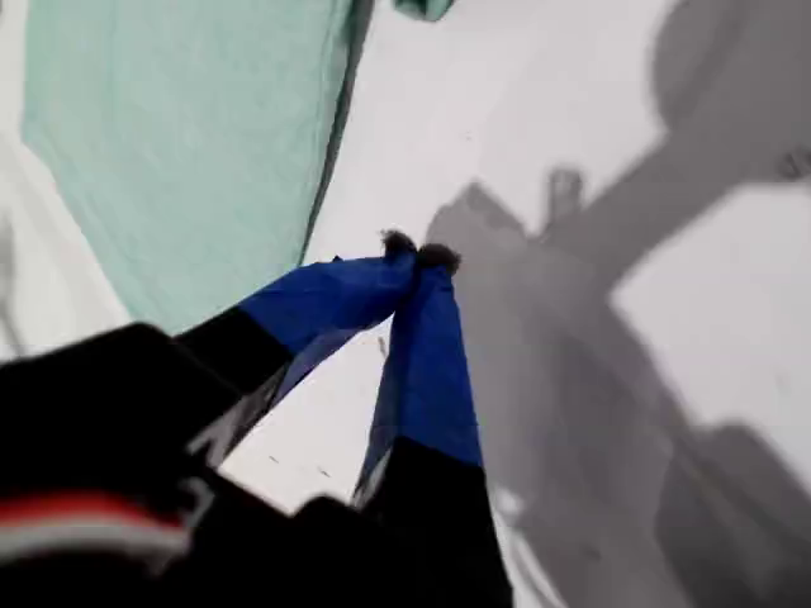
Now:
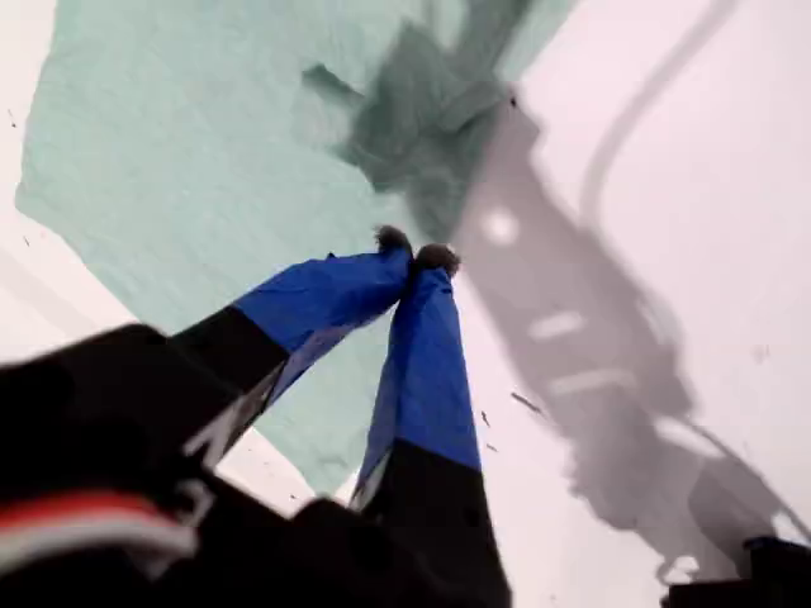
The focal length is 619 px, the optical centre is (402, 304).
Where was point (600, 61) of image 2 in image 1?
out of view
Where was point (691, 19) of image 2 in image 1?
out of view
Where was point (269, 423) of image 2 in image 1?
hidden
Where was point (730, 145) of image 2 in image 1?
out of view
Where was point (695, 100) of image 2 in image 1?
out of view
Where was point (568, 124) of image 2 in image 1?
out of view
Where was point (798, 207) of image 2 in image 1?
out of view
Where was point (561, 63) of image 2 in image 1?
out of view
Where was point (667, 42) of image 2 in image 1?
out of view
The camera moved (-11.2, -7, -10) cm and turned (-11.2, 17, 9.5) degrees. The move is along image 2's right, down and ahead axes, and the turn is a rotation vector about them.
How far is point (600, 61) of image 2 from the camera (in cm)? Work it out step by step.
Match in image 1: out of view, so can't triangulate
Estimated depth: about 22.3 cm
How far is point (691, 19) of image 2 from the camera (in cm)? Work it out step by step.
Match in image 1: out of view, so can't triangulate
Estimated depth: about 20.7 cm
